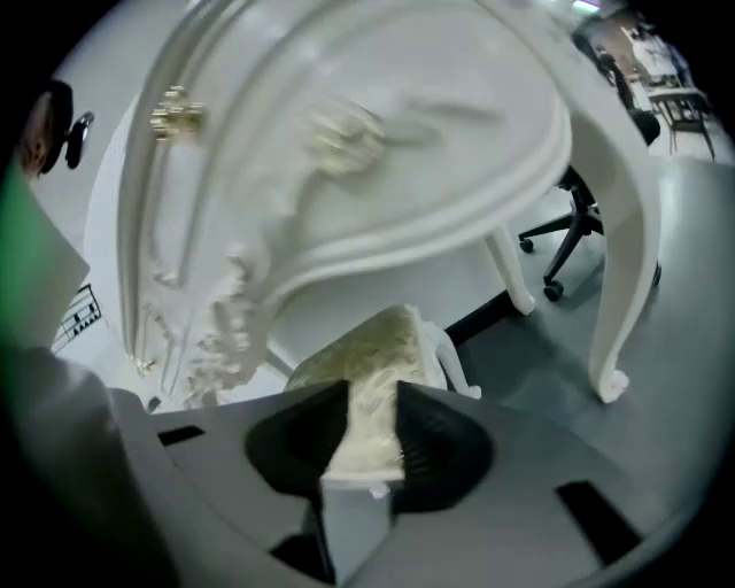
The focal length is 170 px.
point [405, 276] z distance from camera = 54.3 centimeters
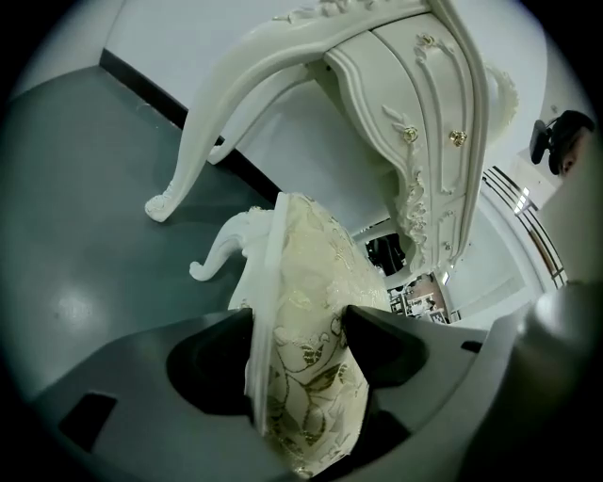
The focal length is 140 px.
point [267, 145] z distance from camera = 56.6 centimeters
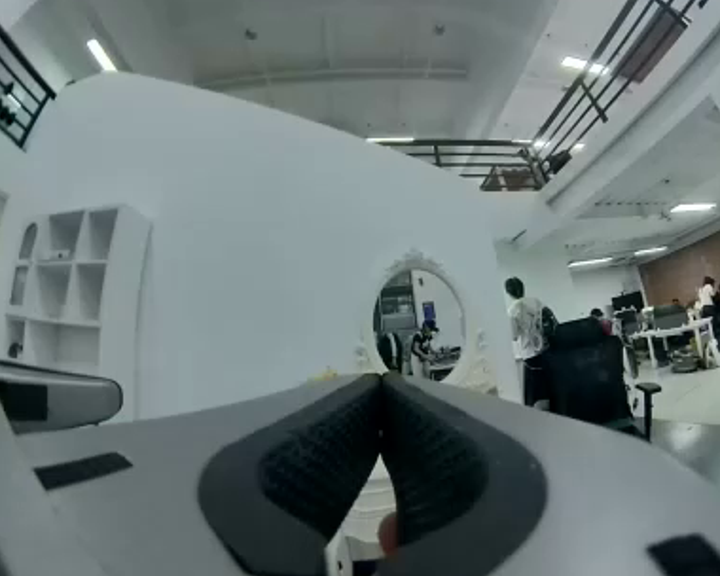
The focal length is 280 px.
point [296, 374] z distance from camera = 139.9 centimeters
